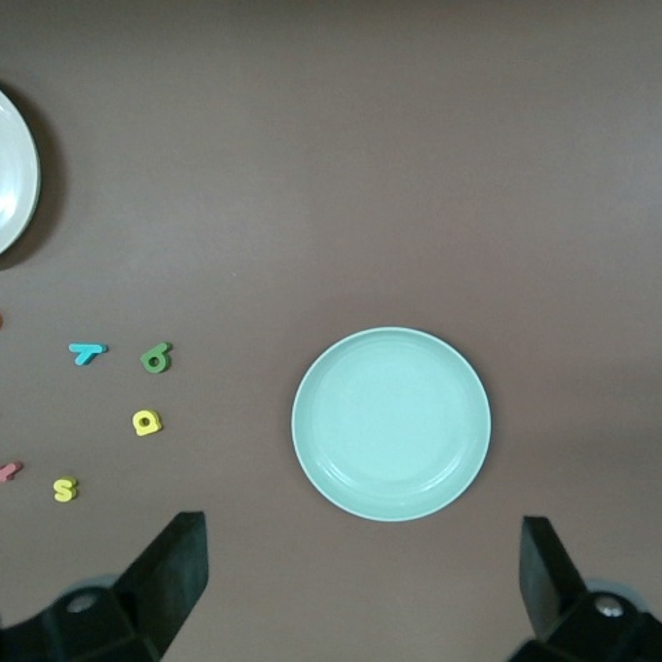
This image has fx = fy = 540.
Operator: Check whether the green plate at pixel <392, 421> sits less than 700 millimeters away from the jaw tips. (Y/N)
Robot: Y.
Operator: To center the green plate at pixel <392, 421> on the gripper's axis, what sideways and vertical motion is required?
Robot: Right by 3 millimeters, down by 76 millimeters.
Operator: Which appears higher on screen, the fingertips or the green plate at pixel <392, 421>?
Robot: The green plate at pixel <392, 421>.
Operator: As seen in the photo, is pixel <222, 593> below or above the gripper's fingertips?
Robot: Below.
